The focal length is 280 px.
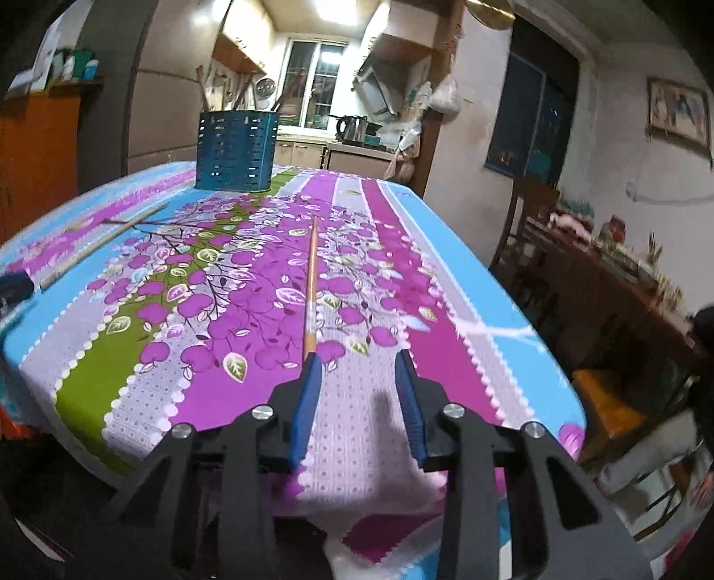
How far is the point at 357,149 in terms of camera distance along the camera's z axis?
5.232ft

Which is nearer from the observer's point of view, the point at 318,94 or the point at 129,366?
the point at 129,366

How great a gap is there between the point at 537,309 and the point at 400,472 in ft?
6.408

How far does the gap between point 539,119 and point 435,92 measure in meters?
0.925

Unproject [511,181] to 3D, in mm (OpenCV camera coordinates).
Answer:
(1050, -781, 1550)

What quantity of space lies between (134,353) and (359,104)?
3.703 meters

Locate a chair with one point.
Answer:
(531,214)

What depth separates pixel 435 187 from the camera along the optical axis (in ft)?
4.924

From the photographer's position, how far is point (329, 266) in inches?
9.43

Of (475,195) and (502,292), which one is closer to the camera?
(502,292)

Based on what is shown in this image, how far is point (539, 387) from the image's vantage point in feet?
0.507

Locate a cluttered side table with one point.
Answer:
[615,268]

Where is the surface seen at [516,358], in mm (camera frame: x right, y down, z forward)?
(120, 48, 179)

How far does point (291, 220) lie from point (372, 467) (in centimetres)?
29.4

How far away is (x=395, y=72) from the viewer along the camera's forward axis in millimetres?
1789

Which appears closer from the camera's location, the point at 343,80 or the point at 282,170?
the point at 282,170

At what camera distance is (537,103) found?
1.284m

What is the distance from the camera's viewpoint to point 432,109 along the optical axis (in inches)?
50.12

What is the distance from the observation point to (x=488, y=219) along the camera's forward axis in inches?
66.02
